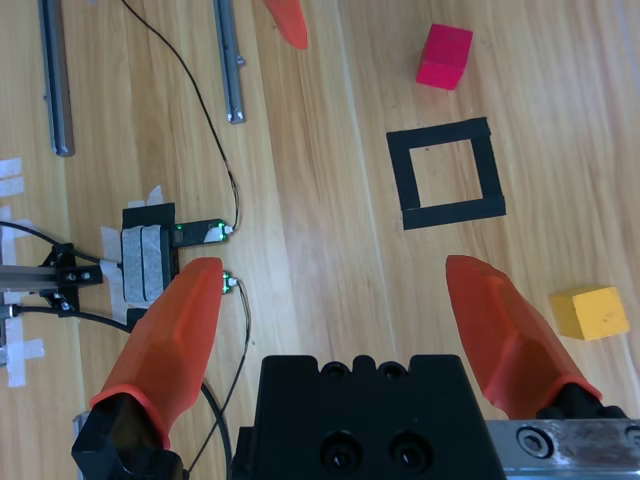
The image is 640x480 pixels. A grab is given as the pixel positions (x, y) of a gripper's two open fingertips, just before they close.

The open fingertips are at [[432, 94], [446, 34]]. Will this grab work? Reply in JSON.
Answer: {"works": true}

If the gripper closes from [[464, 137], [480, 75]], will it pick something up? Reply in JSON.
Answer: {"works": false, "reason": "misses"}

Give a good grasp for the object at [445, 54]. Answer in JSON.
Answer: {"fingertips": [[409, 57], [470, 70]]}

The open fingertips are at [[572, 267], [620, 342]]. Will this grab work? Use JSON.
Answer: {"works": true}

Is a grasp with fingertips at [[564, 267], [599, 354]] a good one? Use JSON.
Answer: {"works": true}

